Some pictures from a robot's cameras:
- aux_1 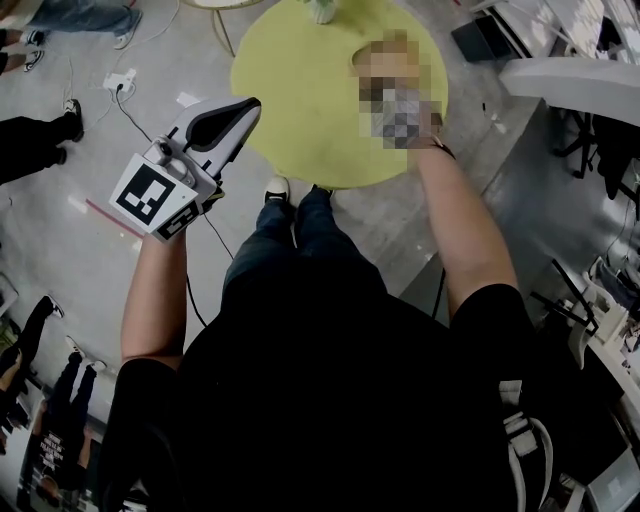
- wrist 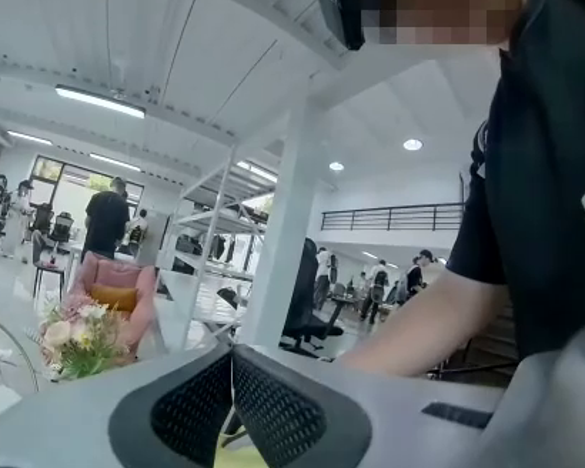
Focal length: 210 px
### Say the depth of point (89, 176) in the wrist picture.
11.8 feet

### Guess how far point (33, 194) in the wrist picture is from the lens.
8.9 feet

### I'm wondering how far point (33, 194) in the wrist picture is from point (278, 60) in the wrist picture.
19.9 feet

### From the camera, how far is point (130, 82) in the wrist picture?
6.0 feet

